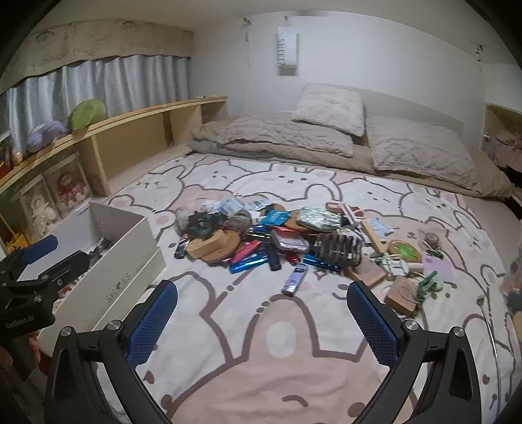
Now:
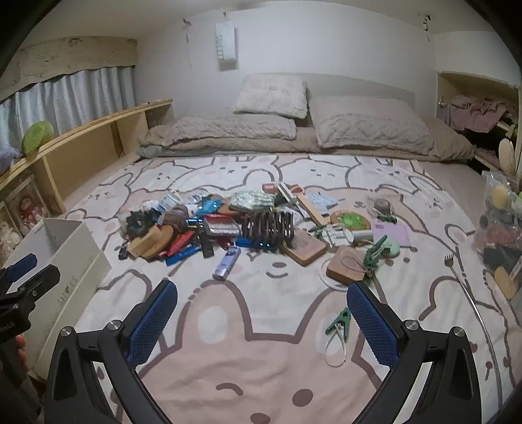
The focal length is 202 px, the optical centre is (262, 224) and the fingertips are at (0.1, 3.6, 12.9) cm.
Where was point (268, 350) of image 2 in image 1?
[333, 366]
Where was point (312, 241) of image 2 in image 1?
[374, 268]
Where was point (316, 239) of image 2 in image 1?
[376, 266]
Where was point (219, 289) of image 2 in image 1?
[287, 304]
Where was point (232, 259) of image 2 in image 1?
[301, 276]
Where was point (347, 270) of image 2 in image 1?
[402, 299]
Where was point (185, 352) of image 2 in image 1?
[252, 364]
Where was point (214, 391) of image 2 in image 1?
[280, 402]
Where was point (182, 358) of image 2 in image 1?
[248, 369]
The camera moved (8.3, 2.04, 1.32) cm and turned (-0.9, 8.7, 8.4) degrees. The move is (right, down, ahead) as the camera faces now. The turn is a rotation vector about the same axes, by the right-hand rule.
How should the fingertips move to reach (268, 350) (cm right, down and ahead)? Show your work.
Same point in image 1: (333, 366)
Lens distortion: too large to triangulate
Depth by eye ≈ 22.0 cm
Right of the camera ≈ 0.7 cm
Down from the camera ≈ 15.9 cm
From the fingertips = (right, down, depth) − fingertips = (0.7, 15.9, 22.0) − (0.1, 3.6, 12.9) = (0.6, 12.3, 9.1) cm
Would the fingertips close on that exact spot? no
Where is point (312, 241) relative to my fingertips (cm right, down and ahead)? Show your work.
Same point in image 1: (374, 268)
Lens distortion: too large to triangulate
Depth by eye ≈ 36.9 cm
Right of the camera ≈ 9.3 cm
Down from the camera ≈ 3.1 cm
From the fingertips = (right, down, depth) − fingertips = (9.3, 3.1, 36.9) − (0.1, 3.6, 12.9) = (9.2, -0.5, 24.0) cm
Would the fingertips close on that exact spot? no
